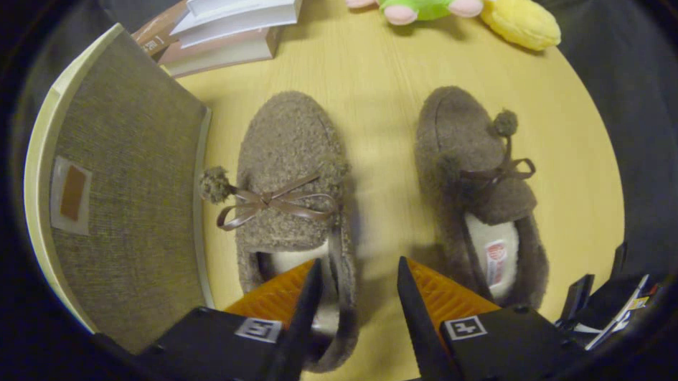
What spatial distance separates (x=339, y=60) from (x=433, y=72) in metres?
0.11

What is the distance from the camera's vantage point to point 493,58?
0.24 m

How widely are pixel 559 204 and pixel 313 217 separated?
276 millimetres

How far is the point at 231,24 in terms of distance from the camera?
18.2 centimetres

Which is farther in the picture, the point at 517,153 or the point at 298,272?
the point at 517,153

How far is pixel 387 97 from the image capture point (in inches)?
8.65

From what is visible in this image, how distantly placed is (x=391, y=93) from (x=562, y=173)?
24.9 centimetres

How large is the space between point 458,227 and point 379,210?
2.80 inches

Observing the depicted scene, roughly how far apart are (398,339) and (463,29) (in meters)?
0.49

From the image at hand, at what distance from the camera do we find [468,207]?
131mm

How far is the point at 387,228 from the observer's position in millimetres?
188

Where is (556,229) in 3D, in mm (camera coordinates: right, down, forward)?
(243, 59, 178)

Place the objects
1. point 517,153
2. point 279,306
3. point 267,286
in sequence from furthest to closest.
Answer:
point 517,153, point 267,286, point 279,306

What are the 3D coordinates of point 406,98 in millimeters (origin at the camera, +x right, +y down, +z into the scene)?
(69, -109, 220)

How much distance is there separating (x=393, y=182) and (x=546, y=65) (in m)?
0.42

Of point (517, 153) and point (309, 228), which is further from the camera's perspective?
point (517, 153)

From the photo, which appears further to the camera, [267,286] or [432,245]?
[432,245]

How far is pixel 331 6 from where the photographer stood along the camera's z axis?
0.27m

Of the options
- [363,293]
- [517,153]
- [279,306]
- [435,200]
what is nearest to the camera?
[279,306]

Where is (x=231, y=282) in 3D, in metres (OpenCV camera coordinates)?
(-0.098, 0.095, 0.182)

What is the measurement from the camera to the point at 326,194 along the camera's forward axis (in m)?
0.13

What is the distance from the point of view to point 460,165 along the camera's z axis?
13.7cm

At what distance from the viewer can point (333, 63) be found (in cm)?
23.4
